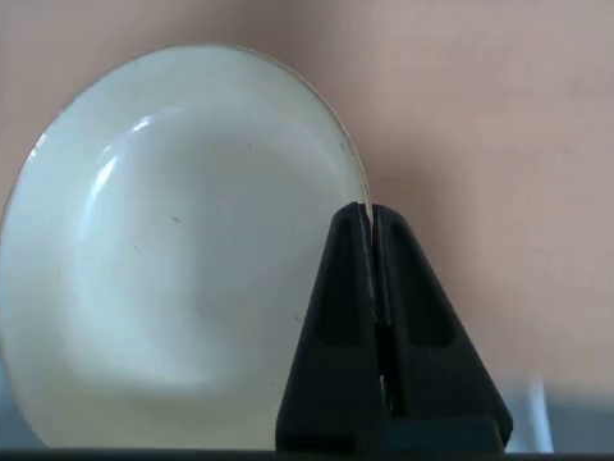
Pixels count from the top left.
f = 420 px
How far does the spot at 526,350 sit from the spot at 196,113 in cm? Tell me briefly.
It comes to 16.9 cm.
Is the distance from the camera to the spot at 523,338 smaller than the distance from the camera to the spot at 317,30?
Yes
depth of the spot at 526,350
I need it in cm. Tell me briefly.
16.5 cm.
Camera-to-spot at 485,297 range in cm? Tell me briefly.
17.3 cm.
Which is nearest the camera out of the spot at 495,113 and the spot at 608,382? Tell me briefly.
The spot at 608,382.
